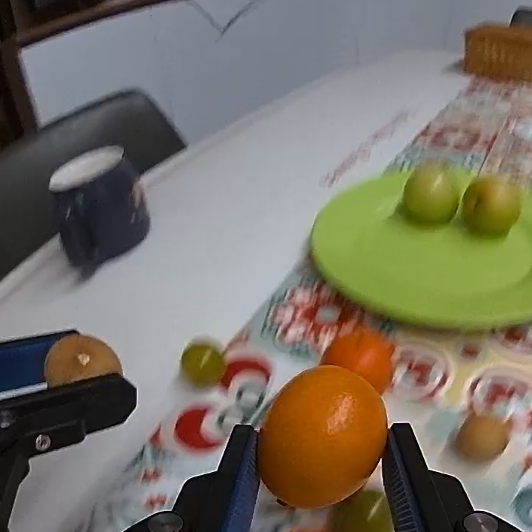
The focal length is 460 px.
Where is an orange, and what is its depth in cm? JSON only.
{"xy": [324, 431], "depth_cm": 10.3}
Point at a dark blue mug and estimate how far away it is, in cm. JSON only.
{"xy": [99, 193], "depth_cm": 35.9}
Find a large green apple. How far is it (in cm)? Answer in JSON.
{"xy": [491, 203], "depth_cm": 33.5}
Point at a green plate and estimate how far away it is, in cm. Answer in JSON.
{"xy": [408, 272], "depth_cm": 33.3}
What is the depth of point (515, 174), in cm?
45.6
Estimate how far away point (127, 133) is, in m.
0.573
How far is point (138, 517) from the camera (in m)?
0.210
